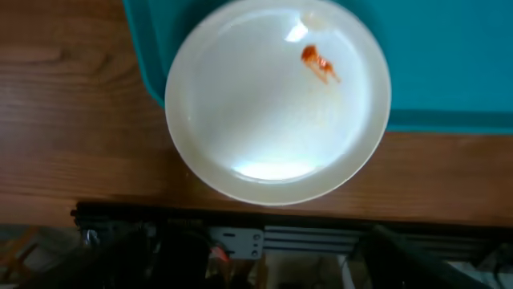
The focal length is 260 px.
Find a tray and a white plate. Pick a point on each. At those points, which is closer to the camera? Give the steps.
Tray: at (444, 38), depth ≈ 21.2 cm
White plate: at (276, 132), depth ≈ 25.8 cm
Depths: 21.2 < 25.8
Closer to the camera: tray
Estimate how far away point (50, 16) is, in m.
0.21
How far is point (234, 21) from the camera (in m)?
0.20
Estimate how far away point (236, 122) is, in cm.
25.3
